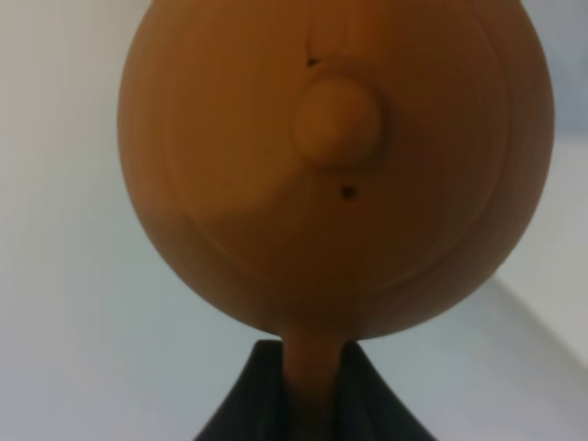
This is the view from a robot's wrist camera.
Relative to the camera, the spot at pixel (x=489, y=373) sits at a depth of 35 centimeters.
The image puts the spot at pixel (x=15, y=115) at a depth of 28 centimeters.
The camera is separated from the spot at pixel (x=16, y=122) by 28 centimeters.
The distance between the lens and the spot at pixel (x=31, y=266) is 30 centimeters.
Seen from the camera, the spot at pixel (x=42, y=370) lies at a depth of 32 centimeters.
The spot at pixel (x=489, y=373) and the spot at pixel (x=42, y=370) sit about 26 centimeters from each other.
